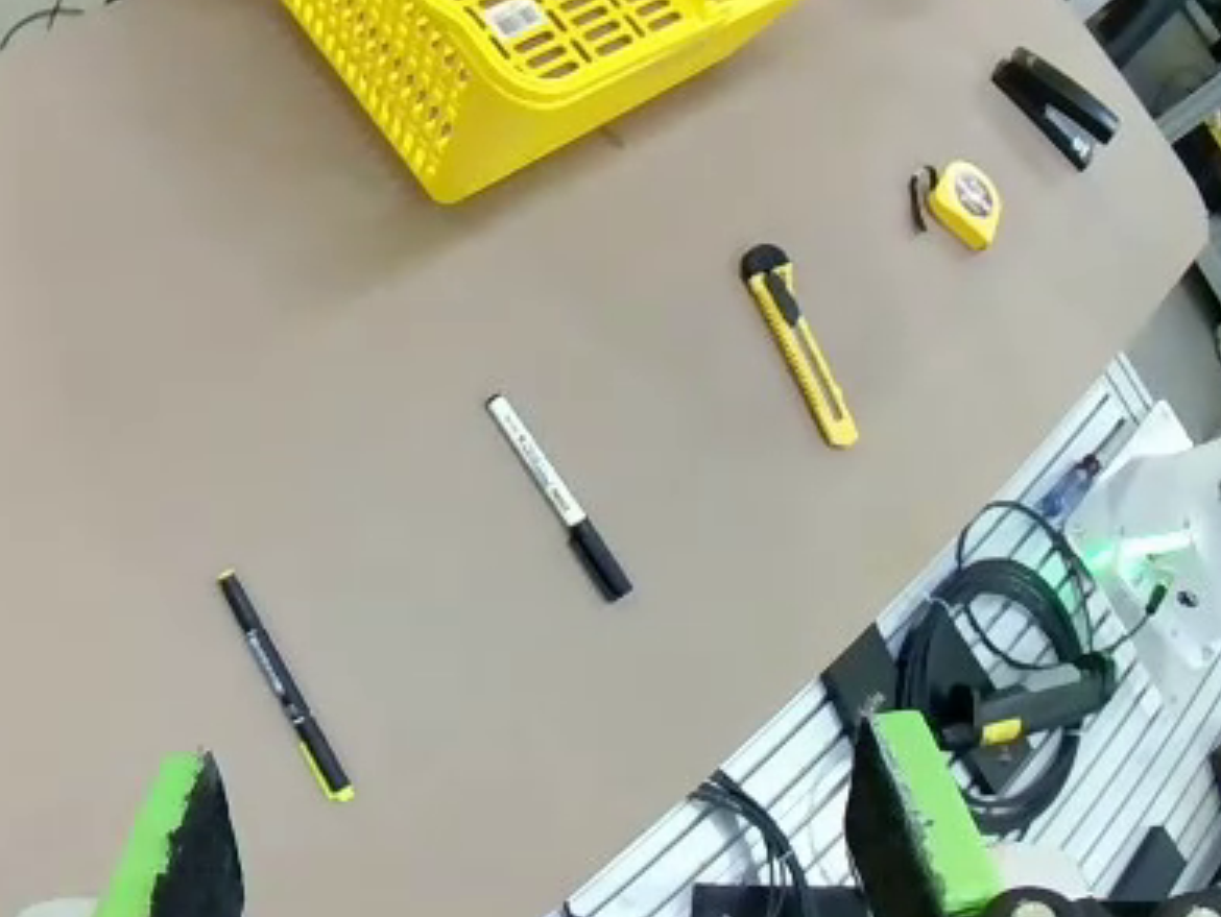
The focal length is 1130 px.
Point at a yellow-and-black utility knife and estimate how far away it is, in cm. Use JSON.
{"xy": [768, 276], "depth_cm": 72.7}
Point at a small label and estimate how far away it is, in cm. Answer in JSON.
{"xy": [527, 17], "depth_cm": 74.0}
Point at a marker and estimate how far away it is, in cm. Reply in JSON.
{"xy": [590, 543], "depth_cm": 63.9}
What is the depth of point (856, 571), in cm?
69.3
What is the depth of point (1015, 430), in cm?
76.7
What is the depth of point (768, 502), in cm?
68.8
